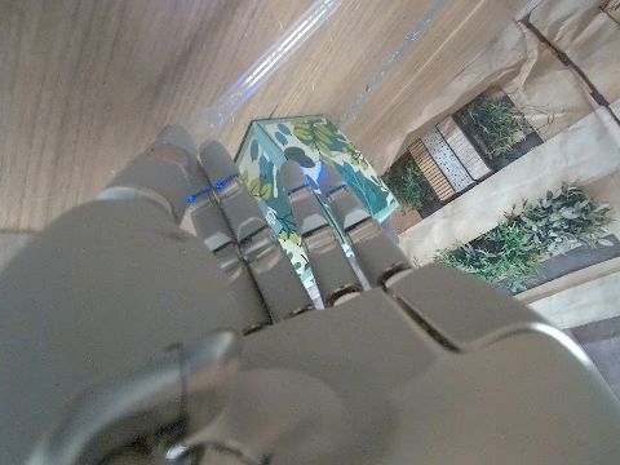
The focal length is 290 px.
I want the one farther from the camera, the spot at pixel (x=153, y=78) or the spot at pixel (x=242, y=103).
The spot at pixel (x=242, y=103)
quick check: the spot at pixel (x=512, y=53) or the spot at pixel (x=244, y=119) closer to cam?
The spot at pixel (x=244, y=119)
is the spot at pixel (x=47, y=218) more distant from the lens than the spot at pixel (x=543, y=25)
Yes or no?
No
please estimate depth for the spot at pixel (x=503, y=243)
Approximately 523 millimetres
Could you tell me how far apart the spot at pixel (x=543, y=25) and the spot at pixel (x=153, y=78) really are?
Approximately 576 millimetres
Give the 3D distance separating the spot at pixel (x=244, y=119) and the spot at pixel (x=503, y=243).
Approximately 489 millimetres
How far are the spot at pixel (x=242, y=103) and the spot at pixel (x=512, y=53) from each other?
Approximately 488 millimetres
